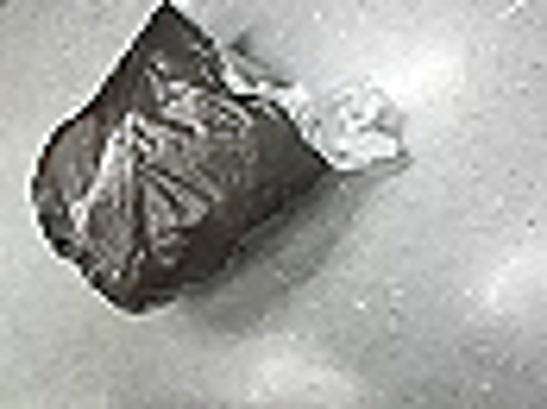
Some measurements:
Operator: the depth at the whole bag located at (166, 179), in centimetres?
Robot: 58.4 cm
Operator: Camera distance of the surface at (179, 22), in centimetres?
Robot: 65.0 cm
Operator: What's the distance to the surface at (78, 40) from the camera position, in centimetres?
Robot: 95.1 cm
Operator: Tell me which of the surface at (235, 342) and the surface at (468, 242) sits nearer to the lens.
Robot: the surface at (468, 242)
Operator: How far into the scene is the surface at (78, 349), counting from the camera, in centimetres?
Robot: 88.5 cm
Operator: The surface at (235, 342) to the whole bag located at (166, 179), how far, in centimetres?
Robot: 27.7 cm
